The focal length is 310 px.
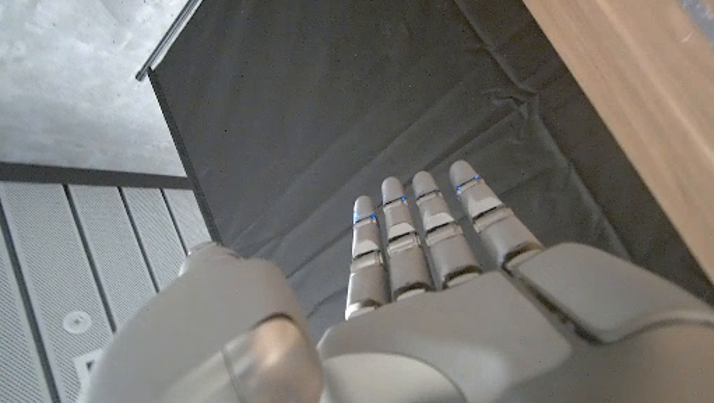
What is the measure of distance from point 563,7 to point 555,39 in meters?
0.08

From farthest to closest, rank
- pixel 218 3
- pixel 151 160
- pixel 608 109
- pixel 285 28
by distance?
pixel 151 160 → pixel 218 3 → pixel 285 28 → pixel 608 109

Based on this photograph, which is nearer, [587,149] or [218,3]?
[587,149]

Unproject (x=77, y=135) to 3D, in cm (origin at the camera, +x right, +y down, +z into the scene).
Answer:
(-100.3, -21.6, 116.4)

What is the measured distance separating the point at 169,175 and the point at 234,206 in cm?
104.0

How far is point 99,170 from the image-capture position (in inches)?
53.16

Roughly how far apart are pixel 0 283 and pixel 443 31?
54.11 inches

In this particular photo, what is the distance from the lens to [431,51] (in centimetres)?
60.5

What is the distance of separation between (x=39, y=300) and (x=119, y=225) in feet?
1.19

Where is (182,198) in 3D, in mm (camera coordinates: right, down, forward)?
(-890, -13, 1624)

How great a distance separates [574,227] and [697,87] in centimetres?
24.3

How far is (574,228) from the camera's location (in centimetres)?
49.1

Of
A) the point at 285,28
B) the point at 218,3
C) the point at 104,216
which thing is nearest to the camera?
the point at 285,28

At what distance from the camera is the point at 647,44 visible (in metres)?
0.33

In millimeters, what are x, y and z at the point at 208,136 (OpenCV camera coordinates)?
(-396, -158, 857)

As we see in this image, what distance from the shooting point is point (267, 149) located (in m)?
0.77

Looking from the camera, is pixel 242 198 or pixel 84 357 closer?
pixel 242 198

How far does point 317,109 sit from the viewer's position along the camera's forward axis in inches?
27.90

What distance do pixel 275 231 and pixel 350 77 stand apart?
0.36m

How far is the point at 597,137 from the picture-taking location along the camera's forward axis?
48.5 cm

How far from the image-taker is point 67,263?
3.631ft

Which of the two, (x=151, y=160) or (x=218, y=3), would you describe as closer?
(x=218, y=3)

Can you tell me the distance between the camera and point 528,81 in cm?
53.1
